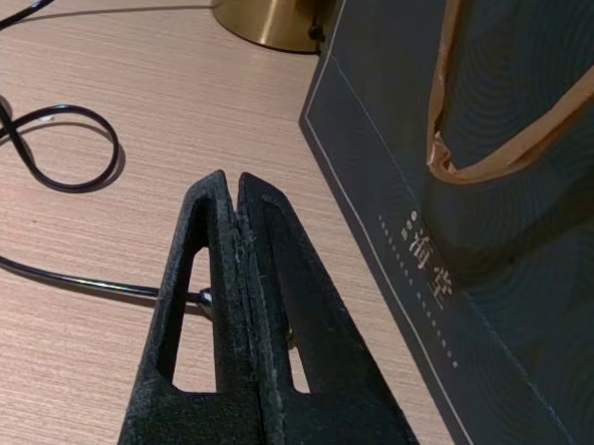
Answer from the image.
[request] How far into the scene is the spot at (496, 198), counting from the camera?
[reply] 26.7 cm
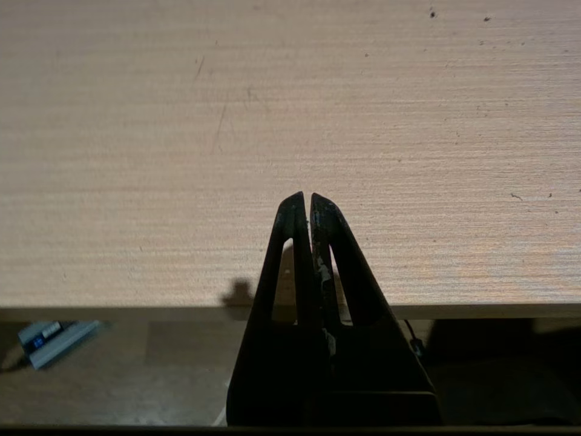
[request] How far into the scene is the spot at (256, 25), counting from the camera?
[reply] 31.0 cm
